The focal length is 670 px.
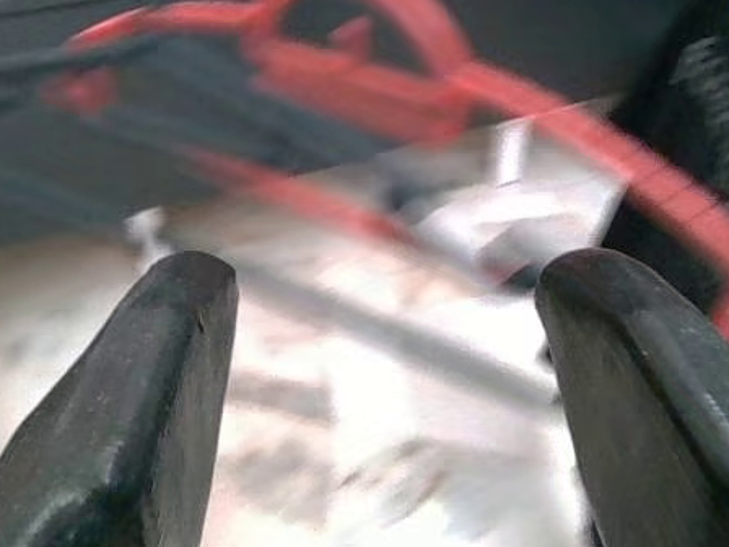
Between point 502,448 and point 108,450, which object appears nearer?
point 108,450

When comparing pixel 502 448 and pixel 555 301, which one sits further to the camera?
pixel 502 448

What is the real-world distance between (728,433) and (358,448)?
923 mm

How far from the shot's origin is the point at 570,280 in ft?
0.31

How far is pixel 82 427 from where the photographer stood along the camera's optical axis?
61 mm

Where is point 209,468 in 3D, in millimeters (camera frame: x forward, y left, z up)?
(84, 20, -24)

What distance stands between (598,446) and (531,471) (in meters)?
0.91

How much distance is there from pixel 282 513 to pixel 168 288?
0.87 m

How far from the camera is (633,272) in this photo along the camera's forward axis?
8.8 cm

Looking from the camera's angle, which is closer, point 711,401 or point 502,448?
point 711,401

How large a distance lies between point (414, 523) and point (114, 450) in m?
0.88

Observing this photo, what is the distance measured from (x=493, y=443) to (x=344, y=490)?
0.23 meters

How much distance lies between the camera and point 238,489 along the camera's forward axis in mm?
910

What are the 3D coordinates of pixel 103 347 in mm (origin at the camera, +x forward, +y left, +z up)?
(70, 28, -8)

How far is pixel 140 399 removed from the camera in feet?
0.21

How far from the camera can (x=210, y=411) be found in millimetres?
84

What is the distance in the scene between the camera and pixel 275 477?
921mm

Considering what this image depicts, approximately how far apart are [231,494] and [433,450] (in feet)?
0.94

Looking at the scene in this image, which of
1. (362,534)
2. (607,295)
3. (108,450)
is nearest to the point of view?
(108,450)

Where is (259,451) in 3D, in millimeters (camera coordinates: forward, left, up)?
(949, 149, -252)

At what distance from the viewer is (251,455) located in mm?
947

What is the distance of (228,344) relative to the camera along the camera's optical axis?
0.316 feet

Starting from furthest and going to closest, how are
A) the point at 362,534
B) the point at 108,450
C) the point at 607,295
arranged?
the point at 362,534, the point at 607,295, the point at 108,450
